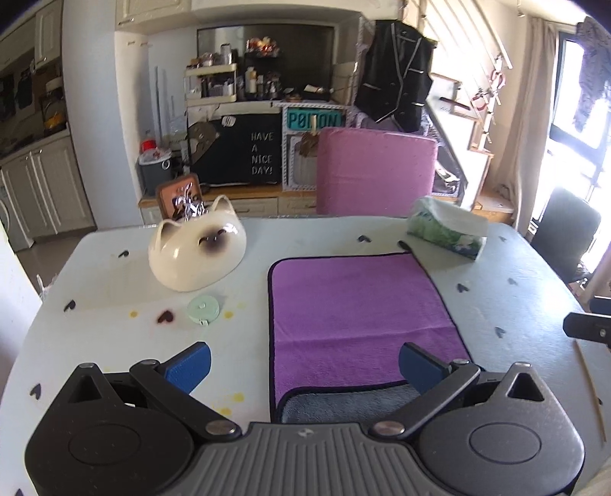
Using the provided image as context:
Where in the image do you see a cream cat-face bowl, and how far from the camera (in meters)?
(197, 250), 0.408 meters

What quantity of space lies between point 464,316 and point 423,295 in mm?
83

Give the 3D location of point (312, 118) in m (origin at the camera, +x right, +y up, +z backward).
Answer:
(0.050, 0.942, -1.499)

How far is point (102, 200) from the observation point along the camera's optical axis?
1609mm

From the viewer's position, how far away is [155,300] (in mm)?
420

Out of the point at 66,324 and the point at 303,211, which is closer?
the point at 66,324

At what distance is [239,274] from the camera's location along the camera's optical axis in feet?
1.57

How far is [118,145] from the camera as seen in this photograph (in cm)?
138.5

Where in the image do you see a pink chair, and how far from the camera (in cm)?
(376, 172), 153.0 cm

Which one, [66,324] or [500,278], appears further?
[500,278]

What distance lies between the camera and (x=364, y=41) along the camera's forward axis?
116.4 cm

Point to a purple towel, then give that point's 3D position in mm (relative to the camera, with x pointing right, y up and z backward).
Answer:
(355, 317), at (76, -59, -416)

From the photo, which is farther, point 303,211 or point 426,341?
point 303,211

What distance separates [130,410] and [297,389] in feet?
0.85

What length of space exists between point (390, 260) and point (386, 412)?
0.31 metres

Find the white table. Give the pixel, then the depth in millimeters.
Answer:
[115,290], 430 millimeters

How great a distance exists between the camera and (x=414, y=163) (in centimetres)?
154.1

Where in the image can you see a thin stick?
(591, 381)

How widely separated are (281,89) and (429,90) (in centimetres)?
94.0

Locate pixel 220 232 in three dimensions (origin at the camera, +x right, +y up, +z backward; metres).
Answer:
(-0.129, 0.070, -0.426)

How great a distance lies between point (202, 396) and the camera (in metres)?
0.31

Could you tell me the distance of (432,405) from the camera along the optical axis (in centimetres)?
6.9

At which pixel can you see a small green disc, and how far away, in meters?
(203,308), 0.404 meters
